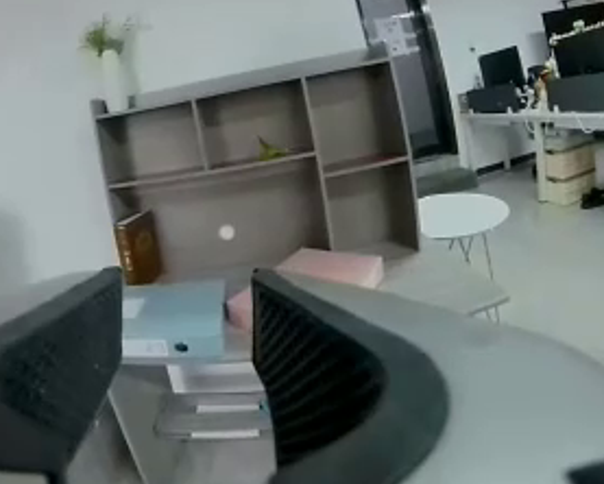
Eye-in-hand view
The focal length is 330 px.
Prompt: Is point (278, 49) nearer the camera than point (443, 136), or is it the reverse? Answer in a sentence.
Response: Comparing point (278, 49) with point (443, 136), the nearer to the camera is point (278, 49).

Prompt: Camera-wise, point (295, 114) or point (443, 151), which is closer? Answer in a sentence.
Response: From the camera's viewpoint, the closer of point (295, 114) and point (443, 151) is point (295, 114).

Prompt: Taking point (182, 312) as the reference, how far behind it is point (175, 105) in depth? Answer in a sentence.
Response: The offset in depth of point (175, 105) relative to point (182, 312) is 121 millimetres.

